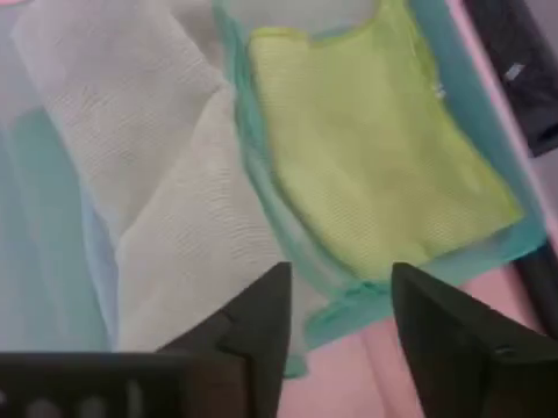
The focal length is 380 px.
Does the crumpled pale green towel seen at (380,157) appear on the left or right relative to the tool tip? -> Right.
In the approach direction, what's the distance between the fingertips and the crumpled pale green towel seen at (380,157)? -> 4 in.
